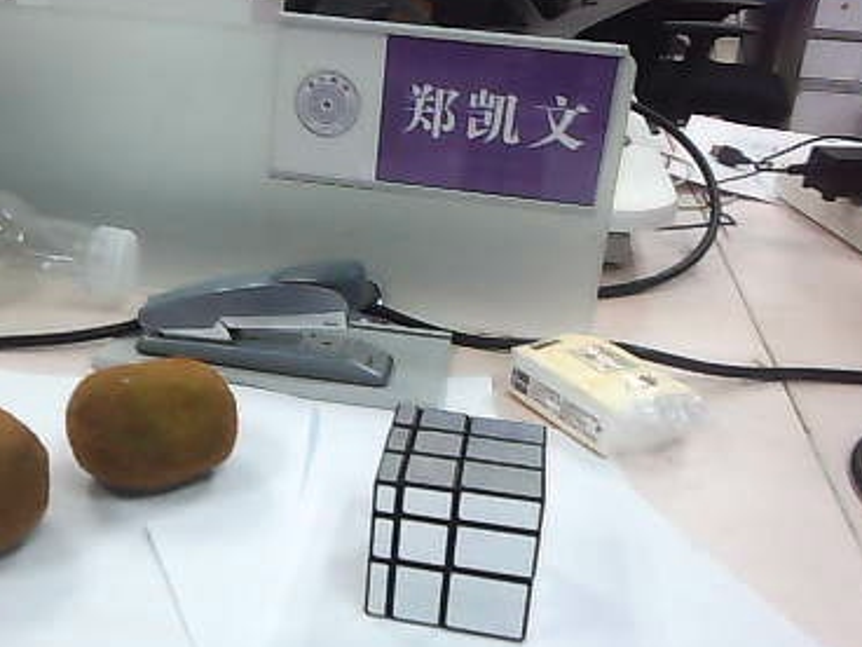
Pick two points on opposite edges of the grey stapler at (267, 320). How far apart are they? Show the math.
Actual span ≈ 5.1 cm
Edge pixels: (262, 369), (274, 272)
Span in the image = √((274 - 262)² + (369 - 272)²) = 98 px
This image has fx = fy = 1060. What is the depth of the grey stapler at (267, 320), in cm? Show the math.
Distance = focal length · actual span / span in the image = 1060 · 5.1 / 98 = 55.2 cm
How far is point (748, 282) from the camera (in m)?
0.722
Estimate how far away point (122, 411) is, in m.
0.429
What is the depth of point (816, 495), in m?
0.477
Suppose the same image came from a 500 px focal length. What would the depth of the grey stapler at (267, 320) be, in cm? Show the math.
Distance = focal length · actual span / span in the image = 500 · 5.1 / 98 = 26.0 cm
